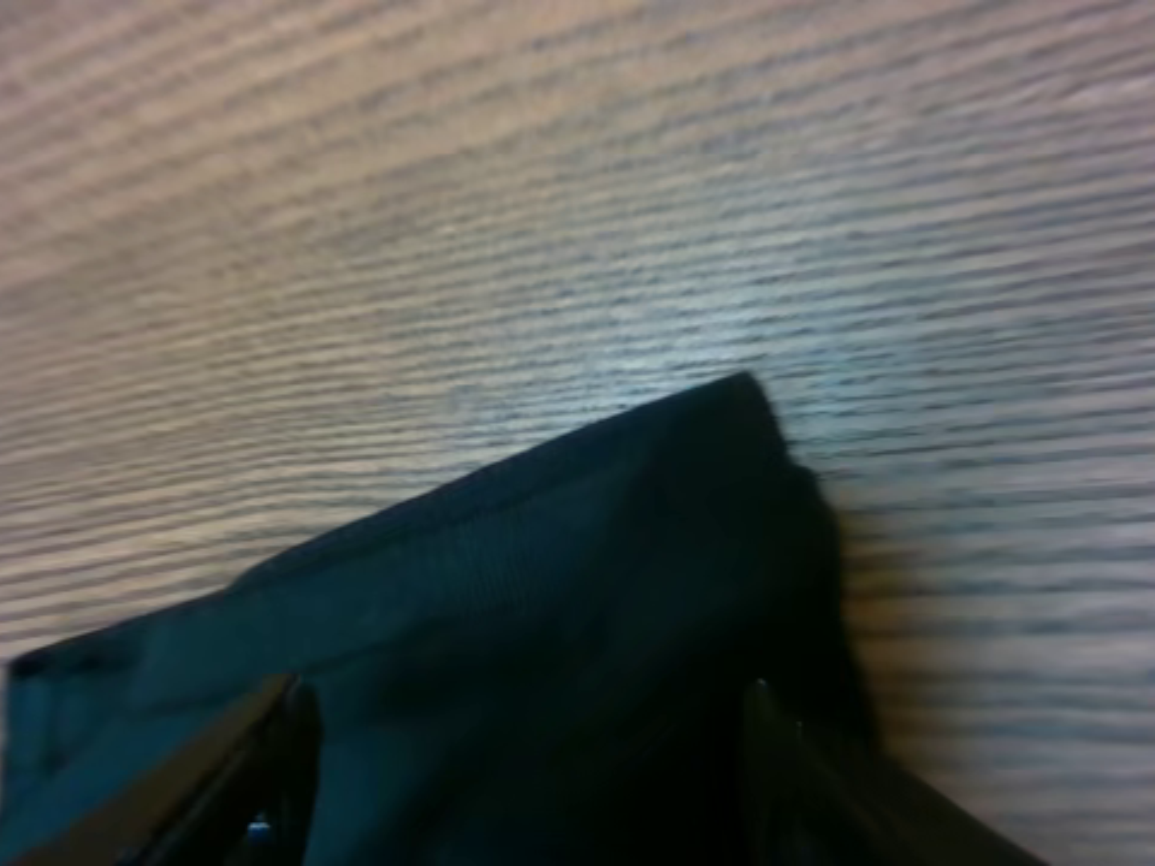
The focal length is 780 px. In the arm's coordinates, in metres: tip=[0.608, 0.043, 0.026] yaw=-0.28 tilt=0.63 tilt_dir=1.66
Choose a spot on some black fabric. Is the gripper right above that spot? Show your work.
Black fabric: pixel (528, 626)
Where the gripper would land: (566, 683)
Gap right in the picture ≈ -0.006 m
Gap up in the picture ≈ 0.009 m
Picture right, in the arm's axes = (cos(yaw), sin(yaw)) = (cos(-0.28), sin(-0.28)) = (0.961, -0.276)
Picture up, in the arm's axes = (-sin(yaw), cos(yaw)) = (0.276, 0.961)
Move = gap right · picture right + gap up · picture up = -0.006 · (0.961, -0.276) + 0.009 · (0.276, 0.961) = (-0.003, 0.010) m
Goal = tip + move = (0.608, 0.043) + (-0.003, 0.010) = (0.605, 0.053) m
Distance to move = √((-0.003)² + 0.010²) = 0.010 m
Lined up (within 0.02 m)? 0.010 < 0.02, so yes
